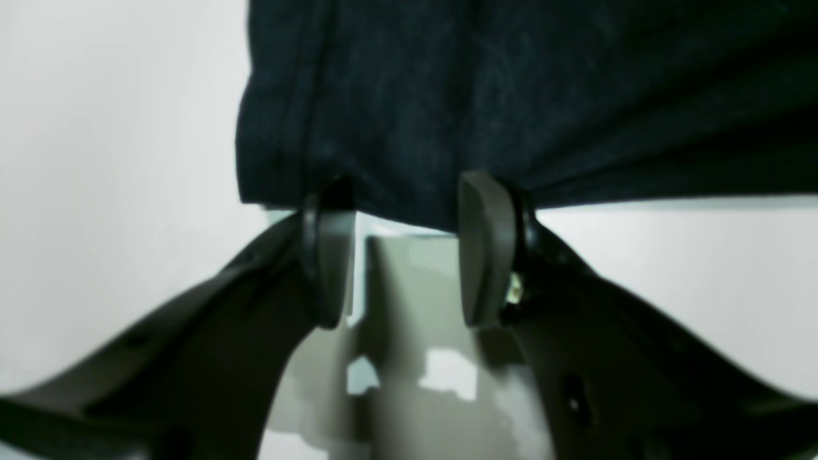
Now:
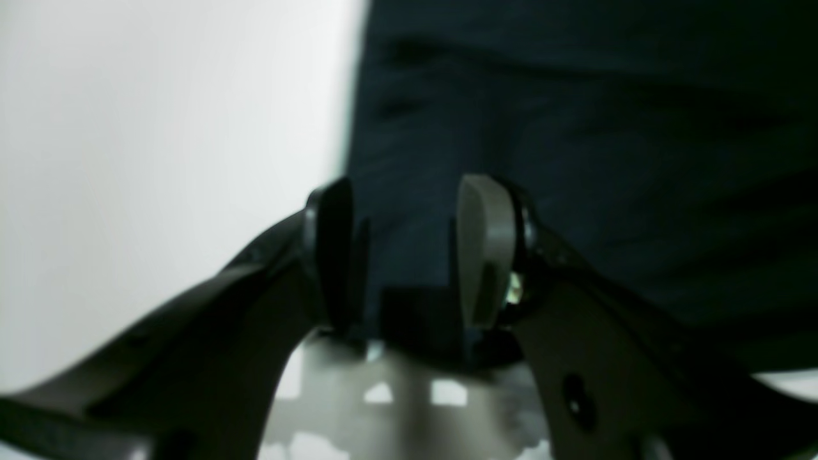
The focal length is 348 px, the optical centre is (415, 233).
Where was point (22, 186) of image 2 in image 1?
out of view
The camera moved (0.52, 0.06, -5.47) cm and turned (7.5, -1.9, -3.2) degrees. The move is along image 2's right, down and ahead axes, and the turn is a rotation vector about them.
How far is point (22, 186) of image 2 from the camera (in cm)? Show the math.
Match in image 1: out of view, so can't triangulate
Depth ≈ 22.1 cm
